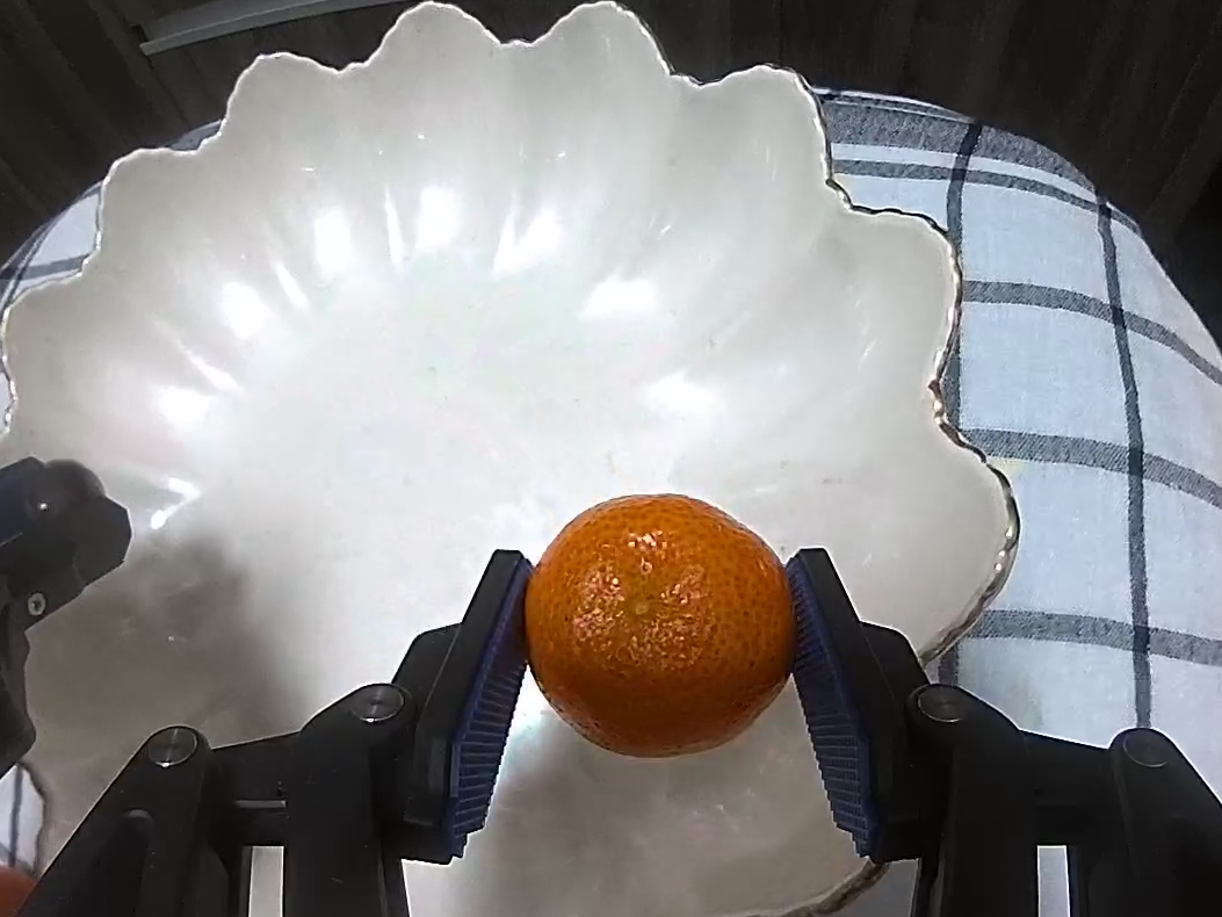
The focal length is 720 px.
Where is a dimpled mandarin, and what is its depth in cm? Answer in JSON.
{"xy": [658, 605], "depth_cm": 9.6}
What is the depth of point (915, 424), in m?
0.143
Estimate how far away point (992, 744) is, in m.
0.066
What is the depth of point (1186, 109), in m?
0.459
